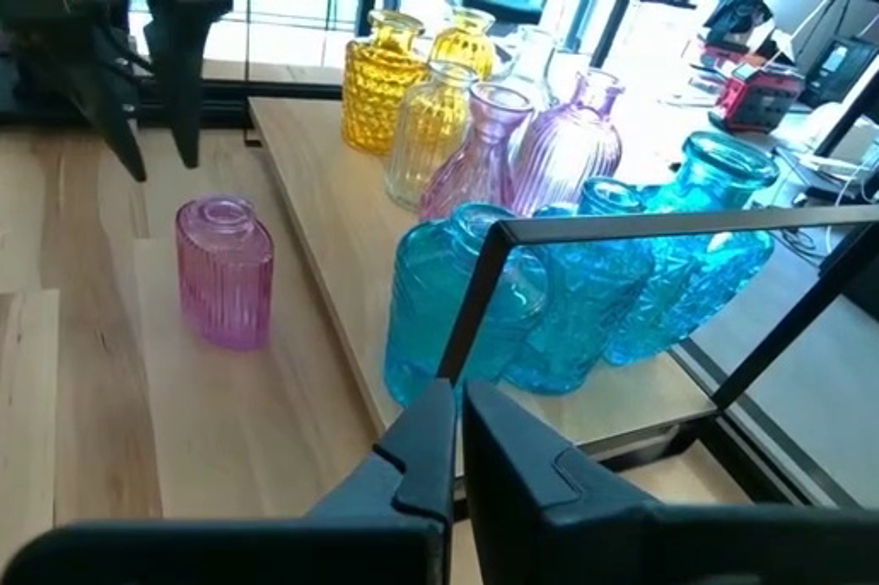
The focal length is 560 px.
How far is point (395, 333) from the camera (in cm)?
26.1
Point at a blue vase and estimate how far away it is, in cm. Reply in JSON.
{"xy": [441, 244], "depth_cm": 23.2}
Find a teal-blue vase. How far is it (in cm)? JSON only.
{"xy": [707, 263], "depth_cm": 26.8}
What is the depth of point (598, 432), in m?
0.288
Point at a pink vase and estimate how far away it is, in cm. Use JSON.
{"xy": [226, 241], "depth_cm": 30.0}
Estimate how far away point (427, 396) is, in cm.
9.5
